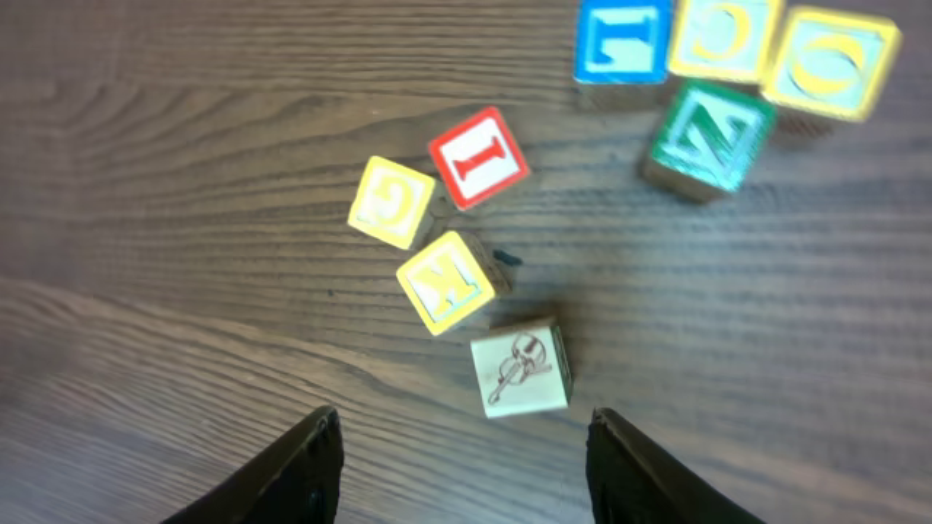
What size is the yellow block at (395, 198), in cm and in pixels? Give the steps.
Physical span ≈ 2.9 cm
Edge pixels: (380, 238), (407, 168)
Apparent span = √((407 − 380)² + (238 − 168)²) = 75 px
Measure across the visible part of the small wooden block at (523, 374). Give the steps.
Physical span ≈ 3.1 cm
Edge pixels: (513, 326), (531, 411)
Apparent span = √((531 − 513)² + (411 − 326)²) = 87 px
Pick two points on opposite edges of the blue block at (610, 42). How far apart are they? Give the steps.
Physical span ≈ 3.0 cm
Edge pixels: (577, 42), (669, 42)
Apparent span = 669 − 577 = 92 px
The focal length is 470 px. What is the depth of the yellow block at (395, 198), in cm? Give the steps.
Distance from the camera = focal length × physical span ÷ apparent span = 470 × 2.9 ÷ 75 = 18.2 cm
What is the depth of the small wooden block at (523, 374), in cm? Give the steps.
Distance from the camera = focal length × physical span ÷ apparent span = 470 × 3.1 ÷ 87 = 16.7 cm
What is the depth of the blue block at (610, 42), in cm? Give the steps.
Distance from the camera = focal length × physical span ÷ apparent span = 470 × 3.0 ÷ 92 = 15.3 cm
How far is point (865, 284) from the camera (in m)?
0.164
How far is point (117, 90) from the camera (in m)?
0.268
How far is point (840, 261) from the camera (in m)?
0.166
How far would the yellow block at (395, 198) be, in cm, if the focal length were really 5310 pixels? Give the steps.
Distance from the camera = focal length × physical span ÷ apparent span = 5310 × 2.9 ÷ 75 = 205.3 cm
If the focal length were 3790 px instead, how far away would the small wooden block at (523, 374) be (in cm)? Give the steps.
Distance from the camera = focal length × physical span ÷ apparent span = 3790 × 3.1 ÷ 87 = 135.0 cm
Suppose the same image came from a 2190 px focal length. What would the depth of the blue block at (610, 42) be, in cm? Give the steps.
Distance from the camera = focal length × physical span ÷ apparent span = 2190 × 3.0 ÷ 92 = 71.4 cm
